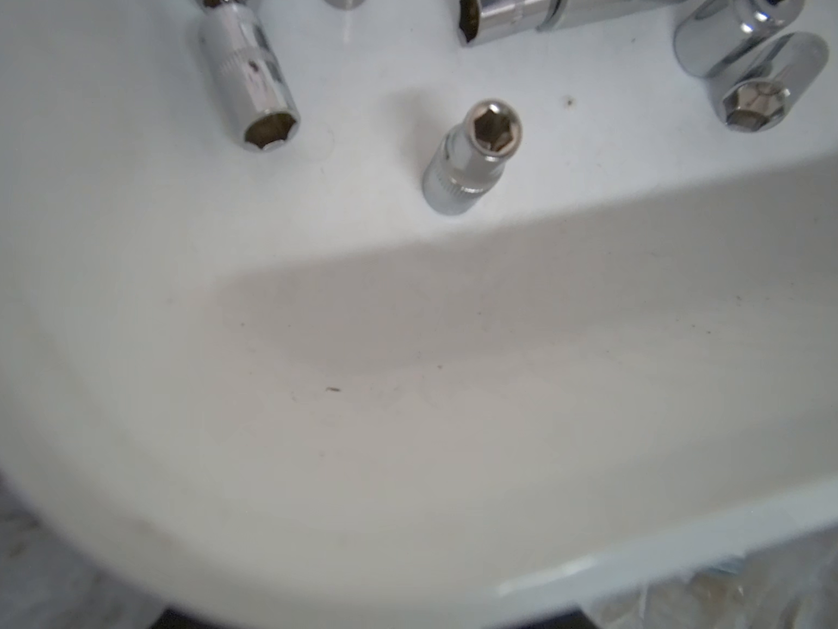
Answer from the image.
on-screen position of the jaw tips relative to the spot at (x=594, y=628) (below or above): Above.
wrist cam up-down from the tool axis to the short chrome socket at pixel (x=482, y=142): Up: 83mm.
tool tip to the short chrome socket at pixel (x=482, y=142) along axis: 23mm.
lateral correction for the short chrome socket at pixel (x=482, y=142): Right.
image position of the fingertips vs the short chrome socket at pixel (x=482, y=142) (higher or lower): Lower.
